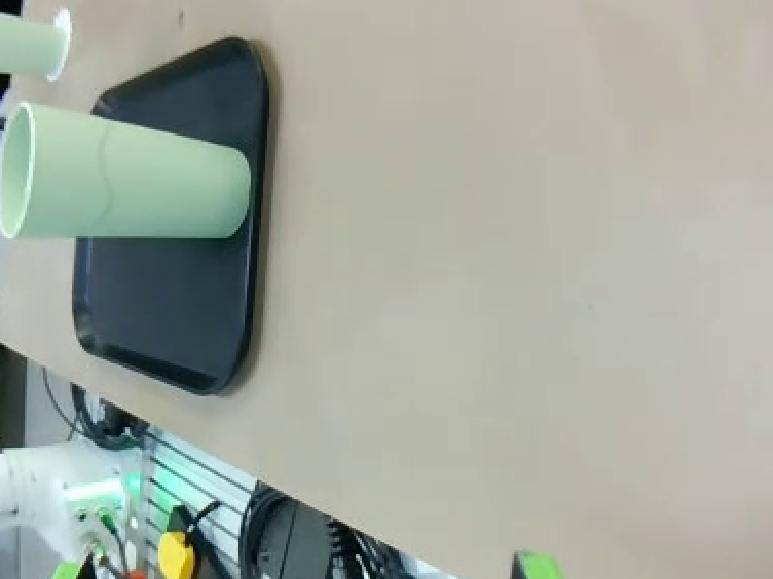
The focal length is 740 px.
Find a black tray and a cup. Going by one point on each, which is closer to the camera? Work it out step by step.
Black tray: pixel (163, 304), depth ≈ 61.4 cm
Cup: pixel (81, 175), depth ≈ 42.1 cm
Comparison: 42.1 < 61.4
Closer to the camera: cup
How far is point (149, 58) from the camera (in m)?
0.646
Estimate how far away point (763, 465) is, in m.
0.235
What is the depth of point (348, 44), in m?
0.420
